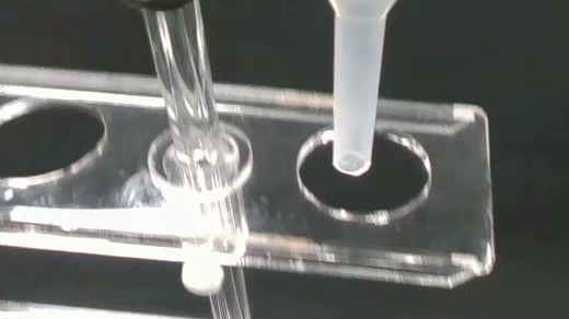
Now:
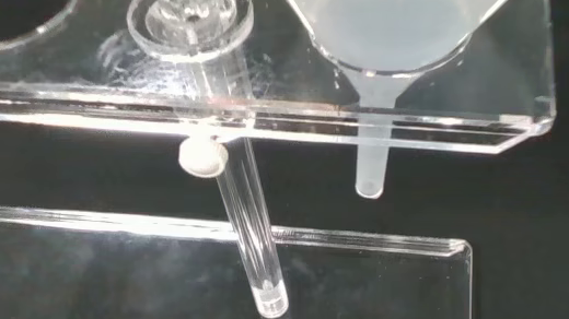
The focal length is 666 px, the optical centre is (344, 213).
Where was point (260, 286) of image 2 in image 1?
out of view
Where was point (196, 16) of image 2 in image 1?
[205, 160]
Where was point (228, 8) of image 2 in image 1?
[232, 154]
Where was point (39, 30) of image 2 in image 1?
[73, 168]
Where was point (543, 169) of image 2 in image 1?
[499, 282]
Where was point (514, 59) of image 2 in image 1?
[464, 208]
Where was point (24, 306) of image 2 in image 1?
out of view
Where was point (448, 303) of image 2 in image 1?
out of view
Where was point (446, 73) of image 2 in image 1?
[410, 220]
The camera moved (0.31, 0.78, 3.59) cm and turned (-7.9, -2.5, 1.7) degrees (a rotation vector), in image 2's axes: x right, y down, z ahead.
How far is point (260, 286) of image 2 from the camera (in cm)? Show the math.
In image 1: out of view, so can't triangulate
Depth ≈ 31.1 cm
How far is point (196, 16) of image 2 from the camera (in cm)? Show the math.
In image 1: (205, 160)
Lens distortion: small
Corrected for the turn = (205, 160) rotated by (7.9, 2.5, -1.7) degrees = (230, 71)
Disparity in y = 71 - 16 = 55 px
Pixels from centre = 71 - 213 = -142 px
Depth = (focal length × move down - pixels from centre × move ahead) / disparity = (666 × 0.78 - (-142) × 3.59) / 55 = (519.48 - (-509.78)) / 55 = 1029.26 / 55 = 18.7 cm
